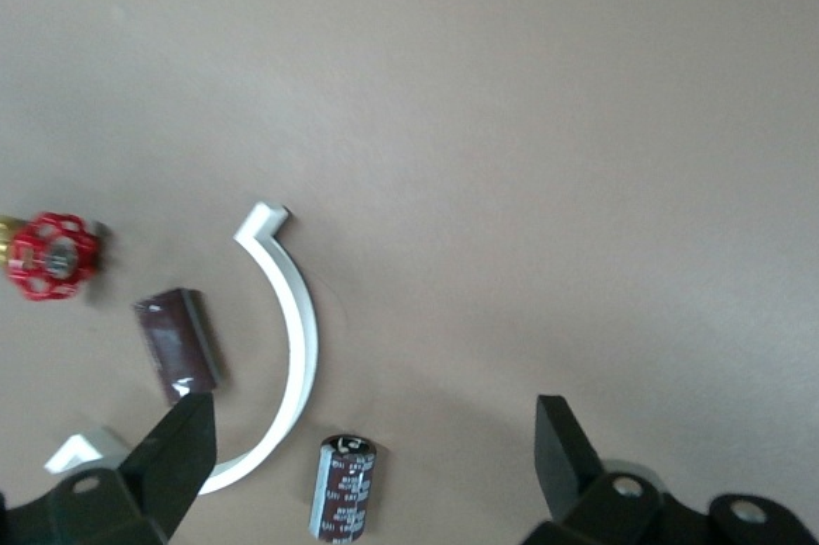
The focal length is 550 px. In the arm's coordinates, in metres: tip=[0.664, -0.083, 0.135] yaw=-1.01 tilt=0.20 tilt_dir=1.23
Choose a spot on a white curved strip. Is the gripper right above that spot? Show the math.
White curved strip: pixel (297, 344)
Spot straight below the gripper: (423, 345)
Gap right in the picture ≈ -0.065 m
Gap up in the picture ≈ 0.004 m
Picture right, in the arm's axes = (cos(yaw), sin(yaw)) = (cos(-1.01), sin(-1.01)) = (0.532, -0.847)
Picture up, in the arm's axes = (-sin(yaw), cos(yaw)) = (0.847, 0.532)
Move = gap right × picture right + gap up × picture up = -0.065 × (0.532, -0.847) + 0.004 × (0.847, 0.532) = (-0.031, 0.057) m
New position = tip + move = (0.664, -0.083) + (-0.031, 0.057) = (0.633, -0.026) m
Distance to move = √((-0.031)² + 0.057²) = 0.065 m
Lined up (within 0.02 m)? 0.065 ≥ 0.02, so no
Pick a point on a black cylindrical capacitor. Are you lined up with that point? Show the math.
Black cylindrical capacitor: pixel (346, 486)
Spot straight below the gripper: (423, 345)
Gap right in the picture ≈ -0.040 m
Gap up in the picture ≈ -0.072 m
Picture right, in the arm's axes = (cos(yaw), sin(yaw)) = (cos(-1.01), sin(-1.01)) = (0.532, -0.847)
Picture up, in the arm's axes = (-sin(yaw), cos(yaw)) = (0.847, 0.532)
Move = gap right × picture right + gap up × picture up = -0.040 × (0.532, -0.847) + (-0.072) × (0.847, 0.532) = (-0.082, -0.004) m
New position = tip + move = (0.664, -0.083) + (-0.082, -0.004) = (0.582, -0.087) m
Distance to move = √((-0.082)² + (-0.004)²) = 0.082 m
Lined up (within 0.02 m)? 0.082 ≥ 0.02, so no
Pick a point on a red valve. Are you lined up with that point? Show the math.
Red valve: pixel (52, 254)
Spot straight below the gripper: (423, 345)
Gap right in the picture ≈ -0.202 m
Gap up in the picture ≈ 0.054 m
Picture right, in the arm's axes = (cos(yaw), sin(yaw)) = (cos(-1.01), sin(-1.01)) = (0.532, -0.847)
Picture up, in the arm's axes = (-sin(yaw), cos(yaw)) = (0.847, 0.532)
Move = gap right × picture right + gap up × picture up = -0.202 × (0.532, -0.847) + 0.054 × (0.847, 0.532) = (-0.062, 0.200) m
New position = tip + move = (0.664, -0.083) + (-0.062, 0.200) = (0.602, 0.117) m
Distance to move = √((-0.062)² + 0.200²) = 0.209 m
Lined up (within 0.02 m)? 0.209 ≥ 0.02, so no
